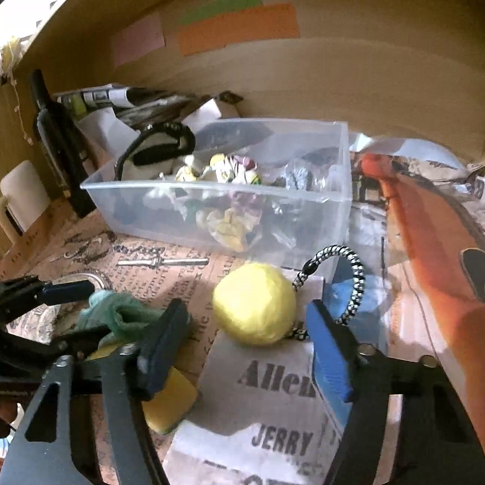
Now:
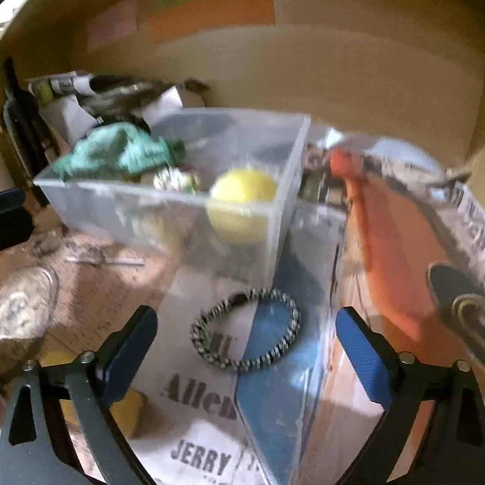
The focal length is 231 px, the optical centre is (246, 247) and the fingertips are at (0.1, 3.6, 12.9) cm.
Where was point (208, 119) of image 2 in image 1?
[246, 129]
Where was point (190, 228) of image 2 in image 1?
[255, 223]
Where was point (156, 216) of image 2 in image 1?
[221, 210]
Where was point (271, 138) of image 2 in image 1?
[308, 145]
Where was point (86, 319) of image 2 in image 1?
[148, 317]
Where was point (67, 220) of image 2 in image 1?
[115, 225]
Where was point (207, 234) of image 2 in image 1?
[272, 228]
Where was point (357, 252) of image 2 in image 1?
[400, 242]
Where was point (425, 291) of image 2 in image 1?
[461, 273]
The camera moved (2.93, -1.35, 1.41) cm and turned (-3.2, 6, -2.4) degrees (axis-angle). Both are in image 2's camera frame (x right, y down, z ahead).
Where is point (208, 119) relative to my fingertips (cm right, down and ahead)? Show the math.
Match in image 1: (246, 129)
Lens distortion: too large to triangulate
Depth by eye ≈ 23.8 cm
Right of the camera ≈ -4.5 cm
Down from the camera ≈ -15.0 cm
From the fingertips = (right, down, depth) − fingertips = (-4.5, -15.0, 23.8) − (0.1, 3.6, 12.9) = (-4.6, -18.6, 10.9) cm
Would the fingertips close on that exact spot? no
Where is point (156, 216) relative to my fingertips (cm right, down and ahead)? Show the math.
Match in image 1: (221, 210)
Lens distortion: too large to triangulate
Depth by eye ≈ 13.8 cm
Right of the camera ≈ -5.7 cm
Down from the camera ≈ -2.0 cm
From the fingertips = (right, down, depth) − fingertips = (-5.7, -2.0, 13.8) − (0.1, 3.6, 12.9) = (-5.8, -5.6, 0.9) cm
Would the fingertips close on that exact spot? no
